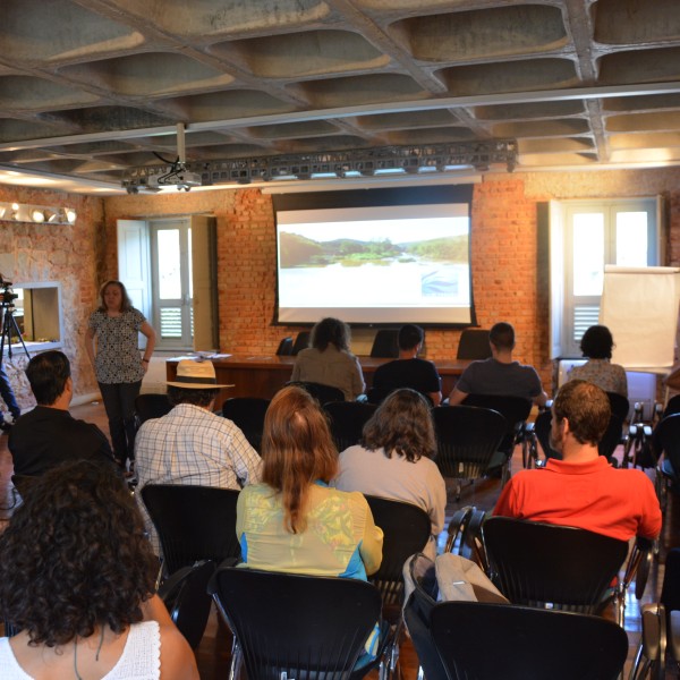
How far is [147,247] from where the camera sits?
12266 millimetres

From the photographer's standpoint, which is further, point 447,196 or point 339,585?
point 447,196

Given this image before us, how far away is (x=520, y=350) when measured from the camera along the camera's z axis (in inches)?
398

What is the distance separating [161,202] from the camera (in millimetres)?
11695

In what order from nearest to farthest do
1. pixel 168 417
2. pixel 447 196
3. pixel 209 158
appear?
1. pixel 168 417
2. pixel 209 158
3. pixel 447 196

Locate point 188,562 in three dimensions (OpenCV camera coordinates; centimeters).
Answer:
(-62, 92, 330)

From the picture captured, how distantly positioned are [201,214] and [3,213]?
2785mm

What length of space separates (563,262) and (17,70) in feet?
22.9

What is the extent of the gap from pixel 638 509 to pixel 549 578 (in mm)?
409

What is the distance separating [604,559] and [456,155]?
5414 millimetres

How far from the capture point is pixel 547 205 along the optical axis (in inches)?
376

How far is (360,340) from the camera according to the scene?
10867mm

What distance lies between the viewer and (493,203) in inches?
394

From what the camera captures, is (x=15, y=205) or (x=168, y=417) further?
(x=15, y=205)

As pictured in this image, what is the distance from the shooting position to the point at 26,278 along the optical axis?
1013cm

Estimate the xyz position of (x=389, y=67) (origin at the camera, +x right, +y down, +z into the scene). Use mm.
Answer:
(296, -1636, 4809)

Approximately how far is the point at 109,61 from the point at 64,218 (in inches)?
225

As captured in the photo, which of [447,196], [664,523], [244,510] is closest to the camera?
[244,510]

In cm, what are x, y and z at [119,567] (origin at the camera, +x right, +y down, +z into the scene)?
(-40, 41, 146)

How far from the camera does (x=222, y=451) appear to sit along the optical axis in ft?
11.3

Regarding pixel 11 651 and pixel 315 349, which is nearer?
pixel 11 651

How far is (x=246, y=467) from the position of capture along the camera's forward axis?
11.4ft

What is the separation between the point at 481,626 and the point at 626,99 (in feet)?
17.5
